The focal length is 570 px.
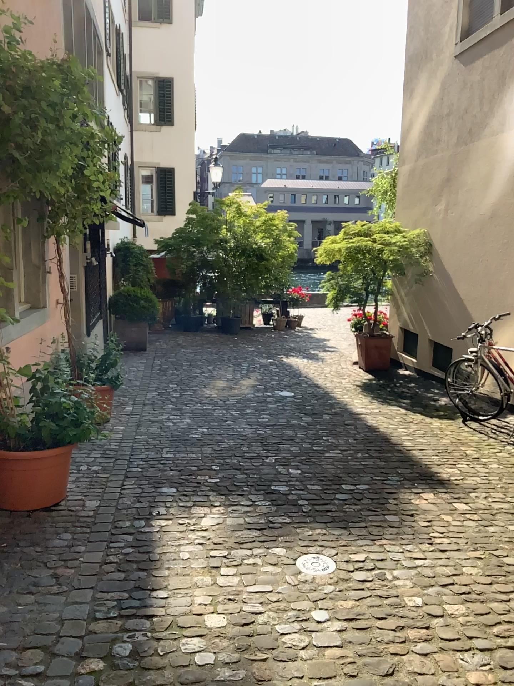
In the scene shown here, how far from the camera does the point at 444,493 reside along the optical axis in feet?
12.4

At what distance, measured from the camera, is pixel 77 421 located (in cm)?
347

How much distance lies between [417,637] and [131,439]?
2.99 metres

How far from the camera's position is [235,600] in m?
2.41

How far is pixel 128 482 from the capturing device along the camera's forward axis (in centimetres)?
374

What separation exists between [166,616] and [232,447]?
2316mm

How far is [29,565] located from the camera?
2.67 meters

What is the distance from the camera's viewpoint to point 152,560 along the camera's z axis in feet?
8.96

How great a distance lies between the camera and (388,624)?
2291mm

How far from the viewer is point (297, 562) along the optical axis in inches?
108

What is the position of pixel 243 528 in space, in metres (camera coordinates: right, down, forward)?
(-0.08, 1.01, 3.12)

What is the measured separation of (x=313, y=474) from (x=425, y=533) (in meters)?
1.05

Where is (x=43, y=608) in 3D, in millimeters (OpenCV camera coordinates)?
(-873, 1083, 2326)

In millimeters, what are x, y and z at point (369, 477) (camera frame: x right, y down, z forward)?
(782, 954, 4027)

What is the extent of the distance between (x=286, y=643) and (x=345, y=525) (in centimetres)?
113

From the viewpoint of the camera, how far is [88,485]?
368 centimetres
